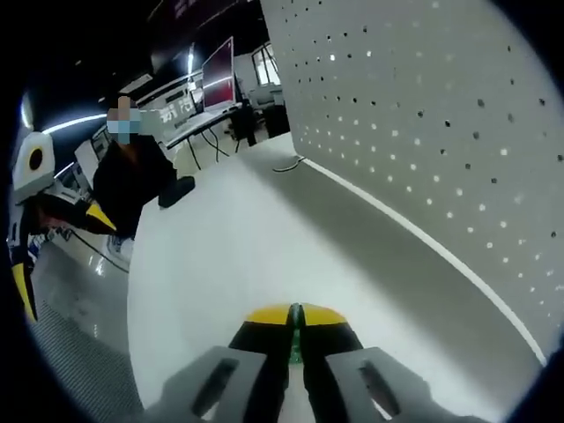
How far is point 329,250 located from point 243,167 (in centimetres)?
27.8

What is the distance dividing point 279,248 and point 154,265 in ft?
0.653

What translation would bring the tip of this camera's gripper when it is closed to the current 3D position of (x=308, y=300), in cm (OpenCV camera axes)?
(0.3, 2.1, 2.8)

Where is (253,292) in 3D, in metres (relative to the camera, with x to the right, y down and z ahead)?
(-0.040, 0.075, 0.171)

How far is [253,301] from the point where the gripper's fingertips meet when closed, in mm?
66

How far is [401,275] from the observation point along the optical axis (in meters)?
0.152

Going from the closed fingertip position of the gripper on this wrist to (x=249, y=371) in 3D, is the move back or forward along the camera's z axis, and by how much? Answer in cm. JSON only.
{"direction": "back", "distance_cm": 8.2}

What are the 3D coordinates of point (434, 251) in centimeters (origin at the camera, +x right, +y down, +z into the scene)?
(15.3, 3.8, 15.7)

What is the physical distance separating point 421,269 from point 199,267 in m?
0.250

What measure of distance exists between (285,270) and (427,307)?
14.7cm

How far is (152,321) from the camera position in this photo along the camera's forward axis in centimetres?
15.0

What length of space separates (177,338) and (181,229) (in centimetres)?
18.1

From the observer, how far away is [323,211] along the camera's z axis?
0.777 feet

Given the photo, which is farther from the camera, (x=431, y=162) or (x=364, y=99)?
(x=364, y=99)

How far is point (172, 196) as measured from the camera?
0.339 metres

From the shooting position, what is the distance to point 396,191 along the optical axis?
0.599 ft

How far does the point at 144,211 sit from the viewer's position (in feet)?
1.169

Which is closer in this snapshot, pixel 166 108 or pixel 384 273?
pixel 384 273

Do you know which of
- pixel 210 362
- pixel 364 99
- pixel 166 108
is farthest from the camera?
pixel 166 108

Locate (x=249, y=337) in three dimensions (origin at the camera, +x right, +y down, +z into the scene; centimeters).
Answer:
(-1.8, 5.1, 6.5)

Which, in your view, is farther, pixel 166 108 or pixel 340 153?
pixel 166 108

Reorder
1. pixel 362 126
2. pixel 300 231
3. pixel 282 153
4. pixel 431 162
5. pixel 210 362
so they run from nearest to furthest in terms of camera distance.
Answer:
1. pixel 210 362
2. pixel 431 162
3. pixel 362 126
4. pixel 300 231
5. pixel 282 153

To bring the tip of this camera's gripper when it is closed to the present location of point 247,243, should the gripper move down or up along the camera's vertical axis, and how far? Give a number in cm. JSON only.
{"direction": "up", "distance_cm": 2.2}

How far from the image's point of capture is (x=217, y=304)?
16.5cm

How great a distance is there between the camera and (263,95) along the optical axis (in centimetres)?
332.1

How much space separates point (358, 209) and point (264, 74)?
238.39 inches

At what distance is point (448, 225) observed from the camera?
5.22 inches
